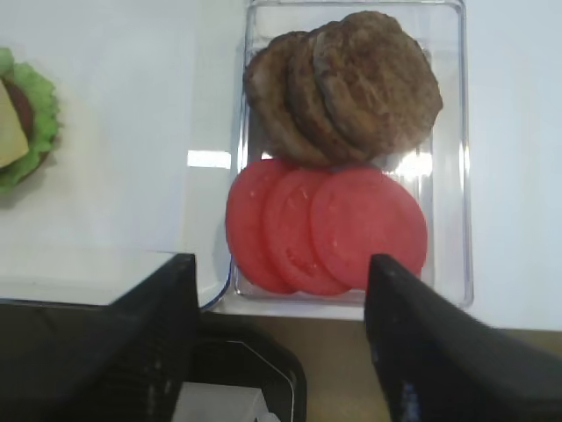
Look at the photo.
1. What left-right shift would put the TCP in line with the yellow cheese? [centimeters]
16 to the left
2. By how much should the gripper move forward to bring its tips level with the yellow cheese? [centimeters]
15
